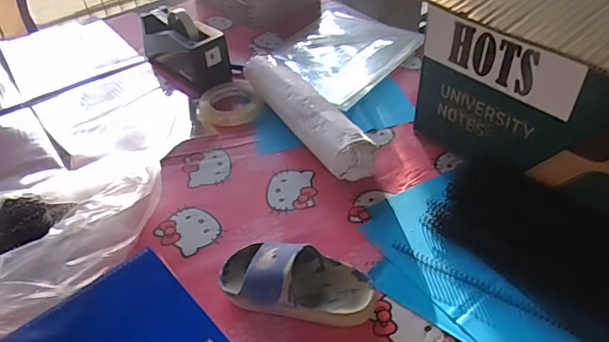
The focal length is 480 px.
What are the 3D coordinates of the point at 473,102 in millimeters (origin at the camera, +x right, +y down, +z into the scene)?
(227, -91, 641)

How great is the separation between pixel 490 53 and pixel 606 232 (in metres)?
0.248

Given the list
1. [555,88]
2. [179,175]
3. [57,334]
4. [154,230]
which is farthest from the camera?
[179,175]

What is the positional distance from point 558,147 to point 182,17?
662mm

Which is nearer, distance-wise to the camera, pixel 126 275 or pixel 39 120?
pixel 126 275

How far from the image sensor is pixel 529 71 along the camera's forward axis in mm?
553

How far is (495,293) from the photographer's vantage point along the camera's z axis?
536 mm

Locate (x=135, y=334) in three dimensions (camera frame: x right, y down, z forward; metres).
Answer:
(-0.172, 0.166, 0.484)

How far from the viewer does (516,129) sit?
1.988ft

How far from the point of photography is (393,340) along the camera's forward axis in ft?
1.671

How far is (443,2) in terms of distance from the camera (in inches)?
17.63

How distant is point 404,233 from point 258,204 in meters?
0.205

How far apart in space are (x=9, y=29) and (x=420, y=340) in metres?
1.646

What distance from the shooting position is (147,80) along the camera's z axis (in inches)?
38.40

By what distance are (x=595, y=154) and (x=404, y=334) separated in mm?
297

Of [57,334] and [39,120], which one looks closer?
[57,334]

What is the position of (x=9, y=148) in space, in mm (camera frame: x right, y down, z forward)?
(-517, -39, 836)

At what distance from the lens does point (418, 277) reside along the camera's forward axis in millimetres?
563

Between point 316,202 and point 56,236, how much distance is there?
325mm

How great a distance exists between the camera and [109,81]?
0.982 m

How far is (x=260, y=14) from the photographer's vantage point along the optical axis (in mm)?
1223

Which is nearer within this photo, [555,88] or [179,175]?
[555,88]

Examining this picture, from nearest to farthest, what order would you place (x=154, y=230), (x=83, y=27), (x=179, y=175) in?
(x=154, y=230), (x=179, y=175), (x=83, y=27)
